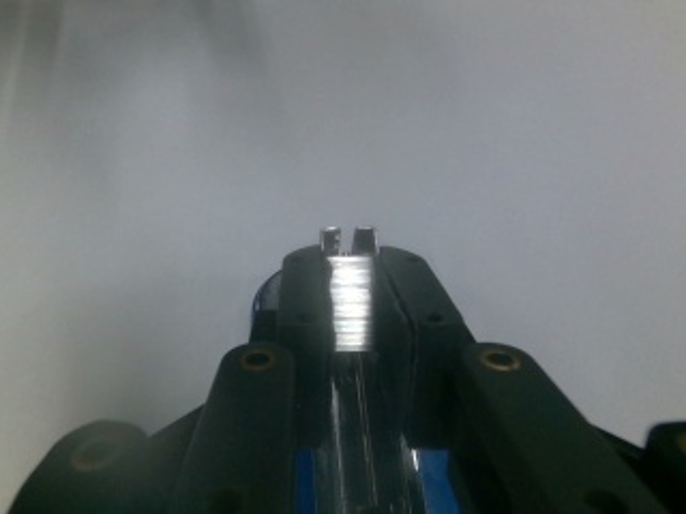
Of the surface at [63, 153] and the surface at [277, 401], the shallower in depth is the surface at [277, 401].
The image puts the surface at [221, 373] at a depth of 6.6 cm.
The camera depth at the surface at [191, 307] is 15.3 cm.
From the lens, the surface at [633, 249] is about 17.4 cm away.
The surface at [97, 50] is at a depth of 21.9 cm.
From the lens, the surface at [316, 97] is about 20.7 cm away.
